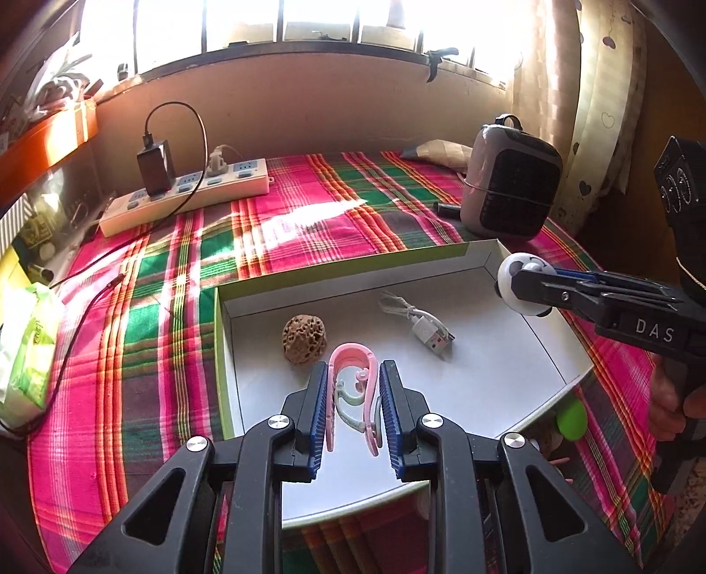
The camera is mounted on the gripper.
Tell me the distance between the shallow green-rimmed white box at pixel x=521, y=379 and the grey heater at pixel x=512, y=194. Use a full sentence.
The straight-line distance between the shallow green-rimmed white box and the grey heater is 191 millimetres.
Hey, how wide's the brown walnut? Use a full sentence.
To grasp the brown walnut, the gripper must open about 27 millimetres.
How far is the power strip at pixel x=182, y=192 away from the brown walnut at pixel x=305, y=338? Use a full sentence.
The distance of the power strip from the brown walnut is about 273 millimetres.
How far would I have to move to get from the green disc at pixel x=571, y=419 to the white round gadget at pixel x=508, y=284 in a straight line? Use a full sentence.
A string stretched from the green disc to the white round gadget would measure 102 millimetres.
